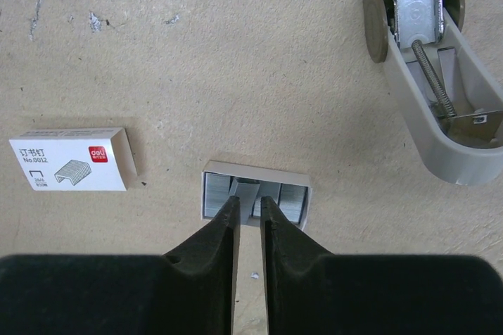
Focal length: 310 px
Q: Need the small white staple box located at [74, 159]'s length. Report lengths in cm.
A: about 5.6 centimetres
Q: What's the grasp width for the small white staple box located at [74, 159] (cm)?
A: about 3.2 centimetres
Q: How far is the small white staple box located at [74, 159] from me, looking through this camera (cm)?
A: about 15.1 centimetres
